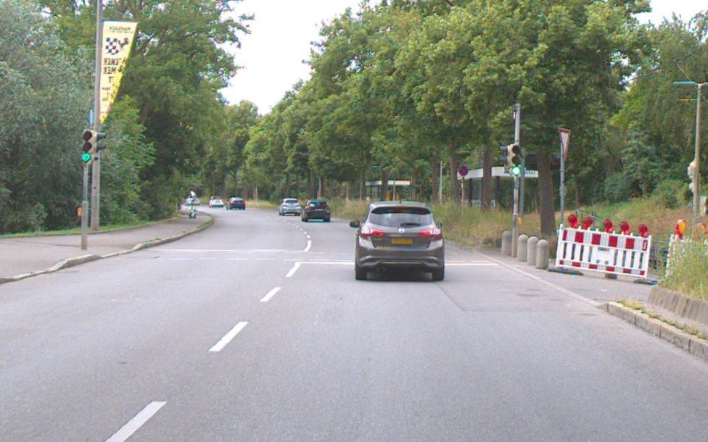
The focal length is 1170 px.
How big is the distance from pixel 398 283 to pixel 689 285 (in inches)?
303

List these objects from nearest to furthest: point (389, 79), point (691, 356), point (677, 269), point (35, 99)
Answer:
1. point (691, 356)
2. point (677, 269)
3. point (389, 79)
4. point (35, 99)

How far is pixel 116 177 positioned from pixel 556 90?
79.4ft

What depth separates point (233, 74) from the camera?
65453mm

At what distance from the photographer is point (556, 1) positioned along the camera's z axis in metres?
36.7

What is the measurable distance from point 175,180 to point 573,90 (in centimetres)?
4247

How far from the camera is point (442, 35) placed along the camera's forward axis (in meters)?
36.8

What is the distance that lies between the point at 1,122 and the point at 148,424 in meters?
39.7

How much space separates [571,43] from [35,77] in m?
23.7

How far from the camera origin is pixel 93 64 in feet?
166

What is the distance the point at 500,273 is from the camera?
25.3 meters

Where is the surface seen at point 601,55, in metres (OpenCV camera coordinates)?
(7.76, -4.94, 36.22)

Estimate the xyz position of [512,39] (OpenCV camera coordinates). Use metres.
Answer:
(4.70, -5.14, 34.47)

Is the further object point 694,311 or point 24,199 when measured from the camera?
point 24,199

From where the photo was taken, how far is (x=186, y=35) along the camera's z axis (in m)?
72.4

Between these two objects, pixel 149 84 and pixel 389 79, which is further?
pixel 149 84

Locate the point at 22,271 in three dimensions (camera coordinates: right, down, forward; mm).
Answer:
(-6639, 961, 24118)

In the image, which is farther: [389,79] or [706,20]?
[706,20]

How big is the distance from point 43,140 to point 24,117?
1.78 metres

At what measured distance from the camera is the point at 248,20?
6423 cm

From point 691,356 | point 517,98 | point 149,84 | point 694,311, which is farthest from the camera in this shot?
point 149,84

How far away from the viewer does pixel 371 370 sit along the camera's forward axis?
10.9 m

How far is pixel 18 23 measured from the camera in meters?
46.9
